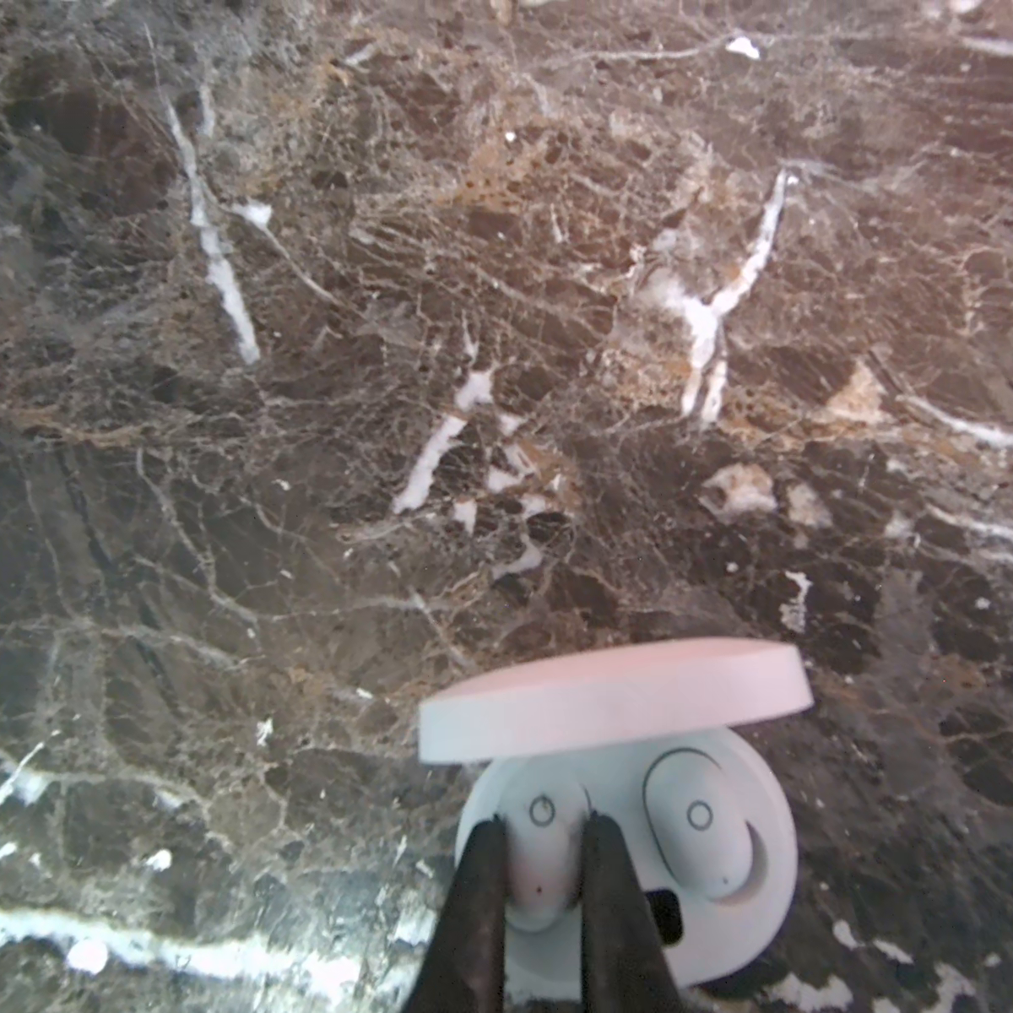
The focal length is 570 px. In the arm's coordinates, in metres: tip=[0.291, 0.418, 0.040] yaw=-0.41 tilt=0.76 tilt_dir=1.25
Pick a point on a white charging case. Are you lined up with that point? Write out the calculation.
White charging case: pixel (741, 929)
Spot straight below the gripper: (539, 820)
Gap right in the picture: about 0.035 m
Gap up in the picture: about -0.011 m
Picture right, in the arm's axes = (cos(yaw), sin(yaw)) = (cos(-0.41), sin(-0.41)) = (0.917, -0.399)
Picture up, in the arm's axes = (-sin(yaw), cos(yaw)) = (0.399, 0.917)
Move = gap right * picture right + gap up * picture up = 0.035 * (0.917, -0.399) + (-0.011) * (0.399, 0.917) = (0.028, -0.024) m
Goal = tip + move = (0.291, 0.418) + (0.028, -0.024) = (0.319, 0.394) m
Length of the move = sqrt(0.028^2 + (-0.024)^2) = 0.037 m
Lined up (within 0.02 m)? 0.037 >= 0.02, so no
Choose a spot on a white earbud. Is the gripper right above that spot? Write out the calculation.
White earbud: pixel (540, 811)
Spot straight below the gripper: (539, 820)
Gap right in the picture: about 0.003 m
Gap up in the picture: about 0.007 m
Picture right, in the arm's axes = (cos(yaw), sin(yaw)) = (cos(-0.41), sin(-0.41)) = (0.917, -0.399)
Picture up, in the arm's axes = (-sin(yaw), cos(yaw)) = (0.399, 0.917)
Move = gap right * picture right + gap up * picture up = 0.003 * (0.917, -0.399) + 0.007 * (0.399, 0.917) = (0.006, 0.005) m
Goal = tip + move = (0.291, 0.418) + (0.006, 0.005) = (0.297, 0.423) m
Length of the move = sqrt(0.006^2 + 0.005^2) = 0.008 m
Lined up (within 0.02 m)? 0.008 < 0.02, so yes
